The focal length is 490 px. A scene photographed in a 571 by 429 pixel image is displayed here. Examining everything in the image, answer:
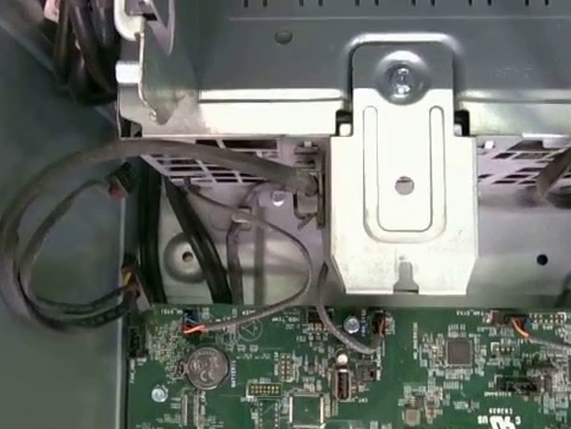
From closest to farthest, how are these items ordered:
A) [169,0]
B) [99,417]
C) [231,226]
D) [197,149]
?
[169,0]
[197,149]
[99,417]
[231,226]

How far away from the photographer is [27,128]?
15.0 cm

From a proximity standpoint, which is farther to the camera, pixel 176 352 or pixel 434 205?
pixel 176 352

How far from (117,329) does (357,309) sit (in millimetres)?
117

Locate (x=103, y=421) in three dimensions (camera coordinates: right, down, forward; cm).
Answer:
(-8.2, 9.3, 20.8)

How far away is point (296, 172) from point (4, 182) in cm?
8.8

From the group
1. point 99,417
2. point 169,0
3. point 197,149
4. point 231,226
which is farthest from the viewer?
point 231,226

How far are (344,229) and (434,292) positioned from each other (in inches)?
1.44

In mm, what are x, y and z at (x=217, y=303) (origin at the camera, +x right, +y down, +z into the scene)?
(-35, 46, 245)

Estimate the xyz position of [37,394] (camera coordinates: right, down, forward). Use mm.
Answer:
(-82, 59, 152)

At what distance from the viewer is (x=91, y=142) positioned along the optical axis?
0.197 metres

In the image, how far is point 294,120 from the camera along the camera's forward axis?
0.162 m

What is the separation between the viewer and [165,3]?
118 mm

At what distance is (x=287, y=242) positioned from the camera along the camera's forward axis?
10.00 inches

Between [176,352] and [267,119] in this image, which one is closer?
[267,119]

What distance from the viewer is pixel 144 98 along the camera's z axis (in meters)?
0.102

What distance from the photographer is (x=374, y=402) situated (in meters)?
0.232

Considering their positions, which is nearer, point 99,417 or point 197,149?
point 197,149

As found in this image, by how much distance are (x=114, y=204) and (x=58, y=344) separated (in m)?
0.078

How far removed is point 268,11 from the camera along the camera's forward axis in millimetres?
167

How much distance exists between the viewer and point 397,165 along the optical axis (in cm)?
16.1

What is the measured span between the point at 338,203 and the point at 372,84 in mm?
41

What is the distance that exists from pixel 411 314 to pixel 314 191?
0.103 meters
